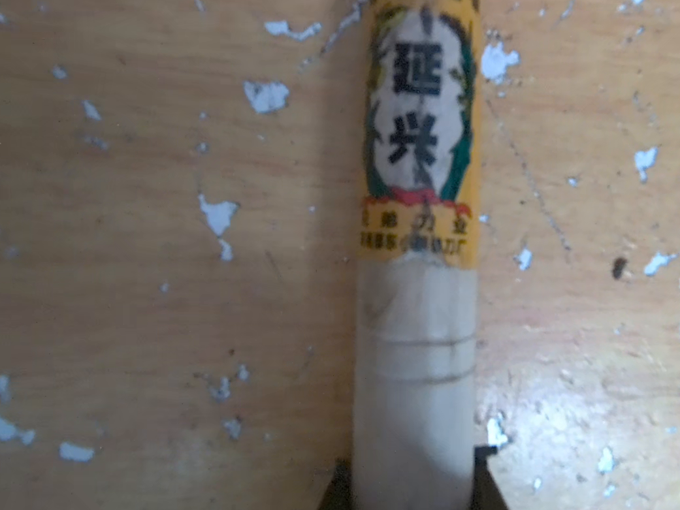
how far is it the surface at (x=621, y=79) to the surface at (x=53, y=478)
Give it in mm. 147 mm.
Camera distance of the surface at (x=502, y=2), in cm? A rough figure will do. 9 cm.
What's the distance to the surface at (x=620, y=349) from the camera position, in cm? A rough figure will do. 10 cm.
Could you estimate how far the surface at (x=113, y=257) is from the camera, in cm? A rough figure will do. 10 cm.
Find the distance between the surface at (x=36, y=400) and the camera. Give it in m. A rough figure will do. 0.10 m.
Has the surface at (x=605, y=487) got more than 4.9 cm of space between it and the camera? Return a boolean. True
